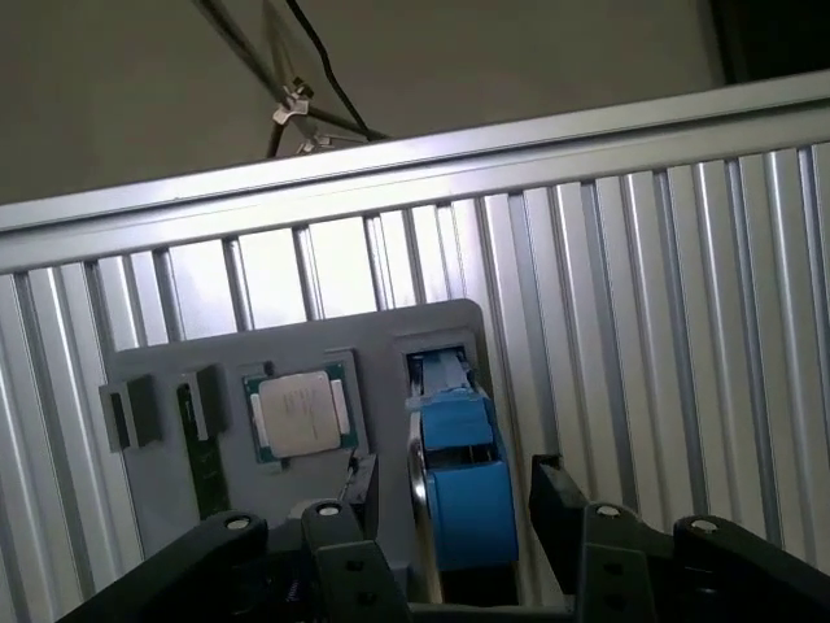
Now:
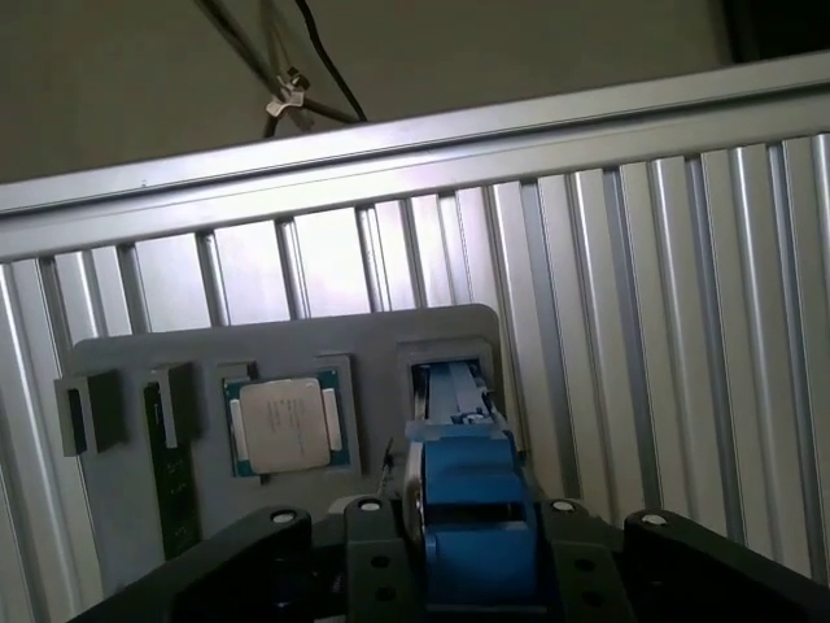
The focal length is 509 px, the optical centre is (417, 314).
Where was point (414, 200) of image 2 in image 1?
[414, 210]
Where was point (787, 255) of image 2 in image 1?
[745, 257]
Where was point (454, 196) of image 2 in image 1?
[450, 206]
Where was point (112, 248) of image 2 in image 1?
[148, 253]
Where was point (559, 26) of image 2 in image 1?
[555, 36]
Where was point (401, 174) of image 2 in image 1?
[402, 187]
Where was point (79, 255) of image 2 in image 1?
[119, 259]
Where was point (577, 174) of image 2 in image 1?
[558, 187]
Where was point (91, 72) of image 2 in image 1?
[102, 81]
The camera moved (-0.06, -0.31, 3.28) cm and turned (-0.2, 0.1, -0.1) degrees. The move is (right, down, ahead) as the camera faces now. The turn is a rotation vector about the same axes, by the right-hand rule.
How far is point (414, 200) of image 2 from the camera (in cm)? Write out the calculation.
In image 1: (414, 210)
Lens distortion: small
With the camera's turn undone = (414, 210) rotated by (0.2, -0.1, 0.1) degrees = (413, 208)
Disparity in y = 208 - 200 = 8 px, too small to triangulate
Estimated depth: about 24.5 cm
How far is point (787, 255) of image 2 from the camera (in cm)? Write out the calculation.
In image 1: (745, 257)
Lens distortion: small
With the camera's turn undone = (745, 257) rotated by (0.2, -0.1, 0.1) degrees = (744, 256)
Disparity in x = 744 - 787 = -43 px
Pixels from centre = 744 - 417 = 327 px
Depth = (focal length * move right - pixels from centre * move ahead) / disparity = (509 * (-0.06) - 327 * 3.28) / (-43) = (-30.54 - 1072.56) / (-43) = -1103.1 / (-43) = 25.7 cm
